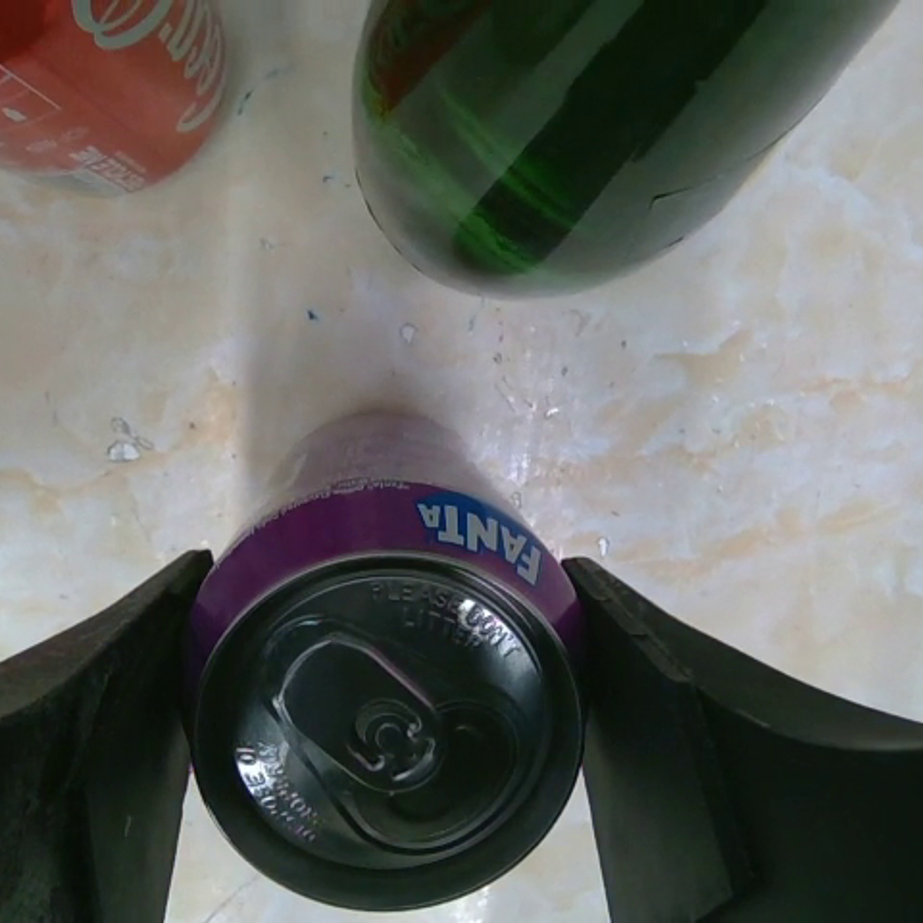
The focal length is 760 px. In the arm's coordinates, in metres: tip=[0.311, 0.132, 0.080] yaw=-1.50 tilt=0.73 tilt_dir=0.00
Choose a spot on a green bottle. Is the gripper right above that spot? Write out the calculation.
Green bottle: at (570, 135)
Spot straight below the gripper: (396, 570)
Gap right in the picture ≈ 0.019 m
Gap up in the picture ≈ 0.068 m
Picture right, in the arm's axes = (cos(yaw), sin(yaw)) = (cos(-1.50), sin(-1.50)) = (0.071, -0.997)
Picture up, in the arm's axes = (-sin(yaw), cos(yaw)) = (0.997, 0.071)
Move = gap right * picture right + gap up * picture up = 0.019 * (0.071, -0.997) + 0.068 * (0.997, 0.071) = (0.069, -0.014) m
New position = tip + move = (0.311, 0.132) + (0.069, -0.014) = (0.380, 0.118) m
Length of the move = sqrt(0.069^2 + (-0.014)^2) = 0.070 m
Lined up (within 0.02 m)? 0.070 >= 0.02, so no
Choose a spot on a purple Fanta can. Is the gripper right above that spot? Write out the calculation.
Purple Fanta can: at (387, 741)
Spot straight below the gripper: (396, 570)
Gap right in the picture ≈ -0.003 m
Gap up in the picture ≈ -0.011 m
Picture right, in the arm's axes = (cos(yaw), sin(yaw)) = (cos(-1.50), sin(-1.50)) = (0.071, -0.997)
Picture up, in the arm's axes = (-sin(yaw), cos(yaw)) = (0.997, 0.071)
Move = gap right * picture right + gap up * picture up = -0.003 * (0.071, -0.997) + (-0.011) * (0.997, 0.071) = (-0.011, 0.002) m
New position = tip + move = (0.311, 0.132) + (-0.011, 0.002) = (0.300, 0.134) m
Length of the move = sqrt((-0.011)^2 + 0.002^2) = 0.011 m
Lined up (within 0.02 m)? 0.011 < 0.02, so yes
